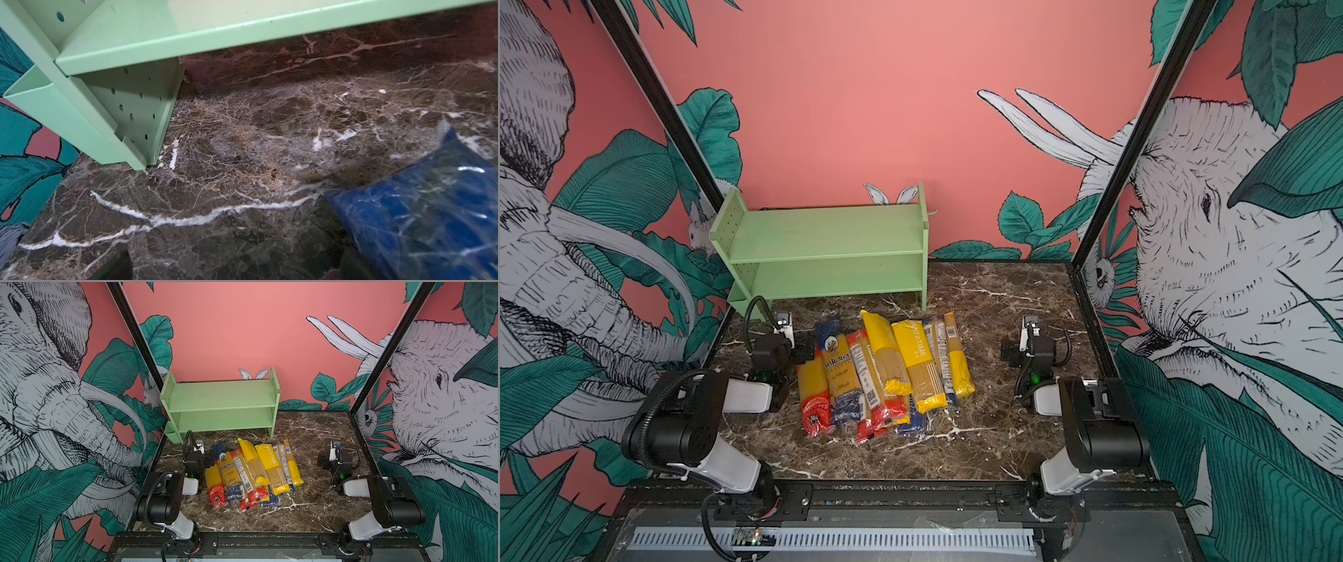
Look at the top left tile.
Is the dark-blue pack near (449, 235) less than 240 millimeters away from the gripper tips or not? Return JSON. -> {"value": true}
